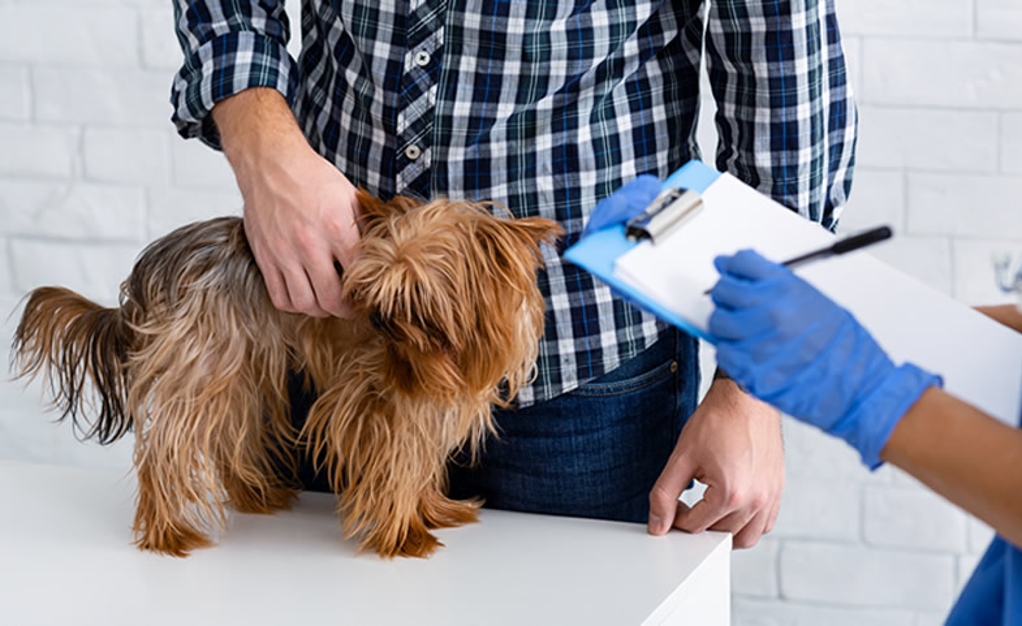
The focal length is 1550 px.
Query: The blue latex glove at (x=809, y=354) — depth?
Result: roughly 1.00 meters
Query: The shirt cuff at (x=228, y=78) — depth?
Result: roughly 1.40 meters
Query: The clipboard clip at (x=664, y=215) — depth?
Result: roughly 1.10 meters
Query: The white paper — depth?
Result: roughly 1.14 meters
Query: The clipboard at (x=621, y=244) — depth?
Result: roughly 1.08 meters
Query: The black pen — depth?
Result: roughly 1.05 meters
